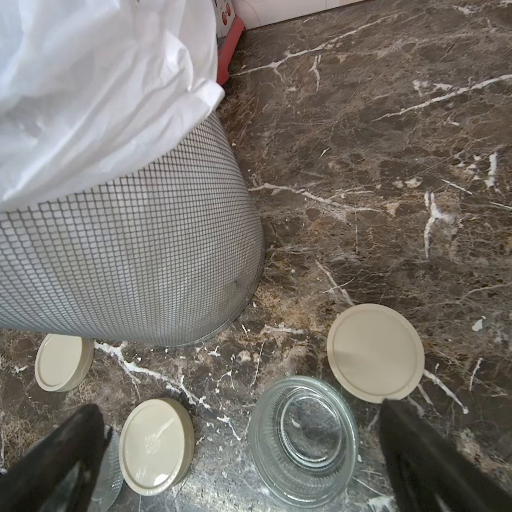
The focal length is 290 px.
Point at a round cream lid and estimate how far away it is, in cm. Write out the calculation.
Position in the image: (375, 344)
Edges: (329, 360), (421, 344)
Apparent size = √((421 − 329)² + (360 − 344)²) = 93 px
Real size ≈ 7.7 cm
Depth = focal length × real size ÷ apparent size = 290 × 7.7 ÷ 93 = 24.0 cm
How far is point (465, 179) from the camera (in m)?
0.297
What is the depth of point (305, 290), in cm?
31.2
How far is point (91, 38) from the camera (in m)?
0.078
